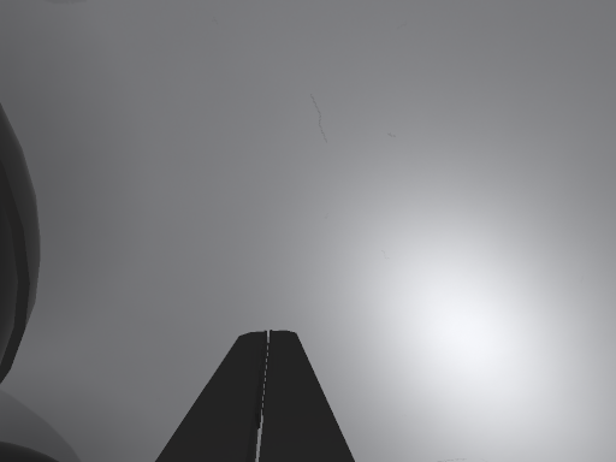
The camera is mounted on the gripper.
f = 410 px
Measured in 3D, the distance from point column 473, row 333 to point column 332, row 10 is 15.5 centimeters.
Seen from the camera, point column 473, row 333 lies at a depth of 19.7 centimeters.
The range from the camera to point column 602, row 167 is 16.5 centimeters.
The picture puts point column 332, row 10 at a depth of 13.7 centimeters.
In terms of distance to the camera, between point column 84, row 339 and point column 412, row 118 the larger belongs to point column 84, row 339.
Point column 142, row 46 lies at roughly 13.9 centimeters from the camera.
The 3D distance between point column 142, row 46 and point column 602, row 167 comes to 18.2 centimeters.
